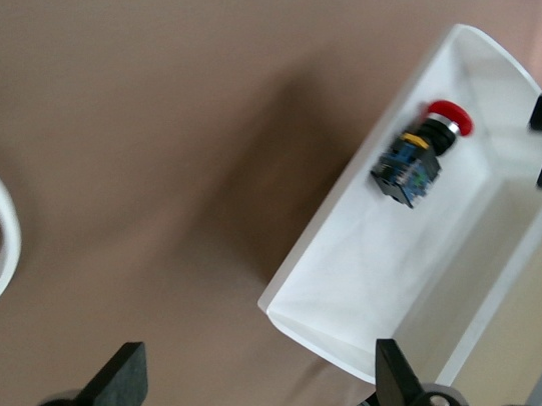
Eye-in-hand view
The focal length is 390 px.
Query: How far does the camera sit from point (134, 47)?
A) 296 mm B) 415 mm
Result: A) 296 mm
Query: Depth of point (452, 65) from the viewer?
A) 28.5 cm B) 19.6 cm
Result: A) 28.5 cm
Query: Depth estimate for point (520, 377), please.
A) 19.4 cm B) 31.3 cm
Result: B) 31.3 cm
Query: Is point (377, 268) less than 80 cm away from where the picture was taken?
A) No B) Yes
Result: B) Yes
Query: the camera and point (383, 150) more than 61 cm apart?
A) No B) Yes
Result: A) No
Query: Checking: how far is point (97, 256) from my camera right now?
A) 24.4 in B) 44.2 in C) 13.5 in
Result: C) 13.5 in
